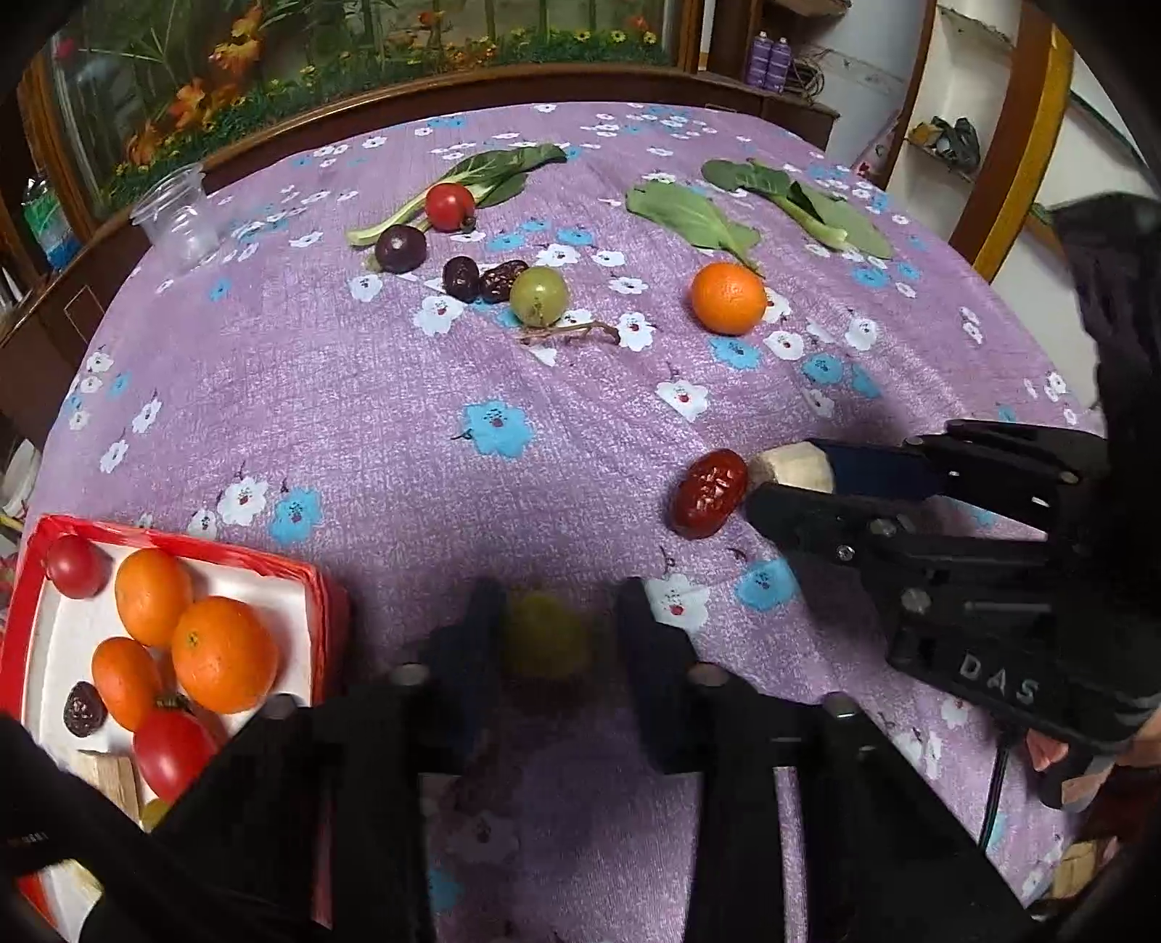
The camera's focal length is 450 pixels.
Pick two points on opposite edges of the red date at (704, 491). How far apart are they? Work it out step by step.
Real size ≈ 1.9 cm
Edges: (683, 478), (733, 510)
Size in pixels = √((733 - 683)² + (510 - 478)²) = 59 px
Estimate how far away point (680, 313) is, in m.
0.200
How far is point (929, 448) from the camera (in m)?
0.113
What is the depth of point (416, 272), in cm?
22.0
